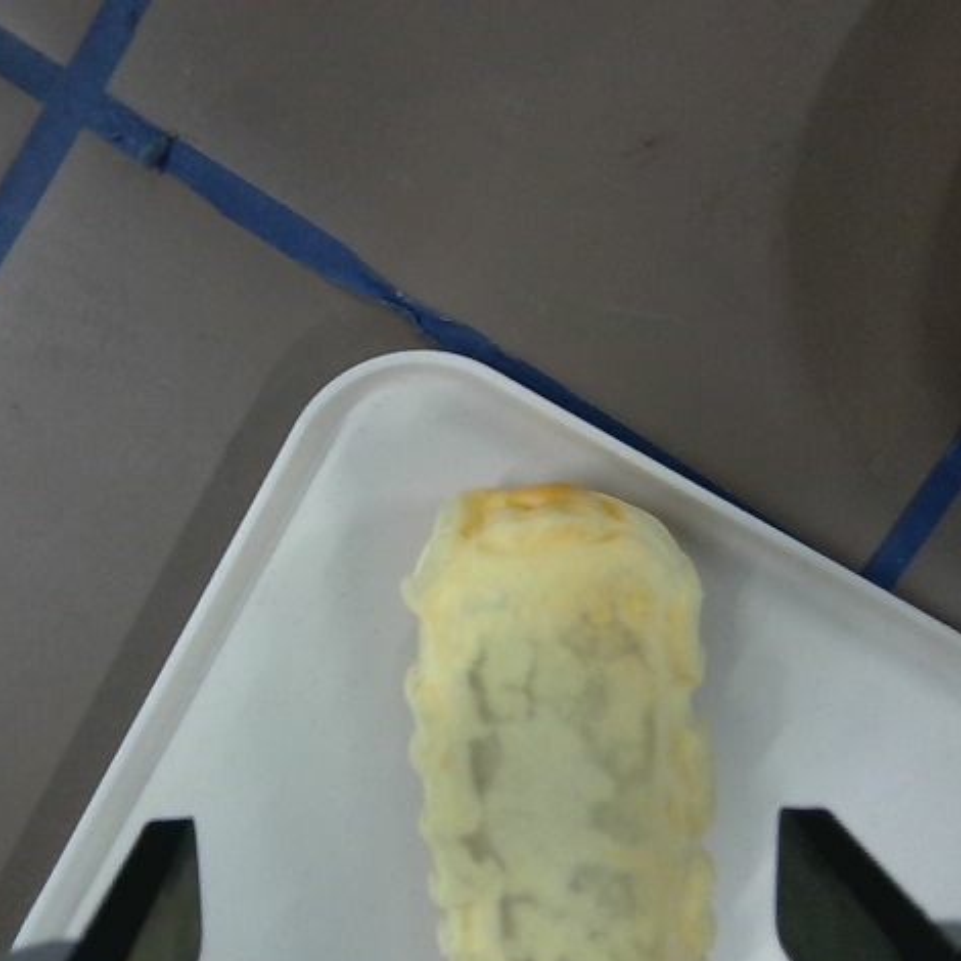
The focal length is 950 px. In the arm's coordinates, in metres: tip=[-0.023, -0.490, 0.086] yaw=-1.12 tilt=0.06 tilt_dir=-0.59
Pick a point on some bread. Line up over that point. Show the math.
Bread: pixel (559, 745)
Where the gripper would land: (454, 735)
Gap right in the image ≈ 0.023 m
Gap up in the image ≈ -0.001 m
Image right, in the arm's axes = (cos(yaw), sin(yaw)) = (cos(-1.12), sin(-1.12)) = (0.436, -0.900)
Image up, in the arm's axes = (-sin(yaw), cos(yaw)) = (0.900, 0.436)
Move = gap right × image right + gap up × image up = 0.023 × (0.436, -0.900) + (-0.001) × (0.900, 0.436) = (0.009, -0.021) m
Goal = tip + move = (-0.023, -0.490) + (0.009, -0.021) = (-0.014, -0.511) m
Length of the move = √(0.009² + (-0.021)²) = 0.023 m
Lined up before the move (within 0.02 m)? 0.023 ≥ 0.02, so no
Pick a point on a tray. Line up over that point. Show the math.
Tray: pixel (845, 704)
Where the gripper would land: (454, 735)
Gap right in the image ≈ 0.108 m
Gap up in the image ≈ -0.009 m, after correcting for the viewing angle (in raw pixels, the point is above the landing spot)
Image right, in the arm's axes = (cos(yaw), sin(yaw)) = (cos(-1.12), sin(-1.12)) = (0.436, -0.900)
Image up, in the arm's axes = (-sin(yaw), cos(yaw)) = (0.900, 0.436)
Move = gap right × image right + gap up × image up = 0.108 × (0.436, -0.900) + (-0.009) × (0.900, 0.436) = (0.039, -0.101) m
Goal = tip + move = (-0.023, -0.490) + (0.039, -0.101) = (0.016, -0.591) m
Length of the move = √(0.039² + (-0.101)²) = 0.108 m
Lined up before the move (within 0.02 m)? 0.108 ≥ 0.02, so no
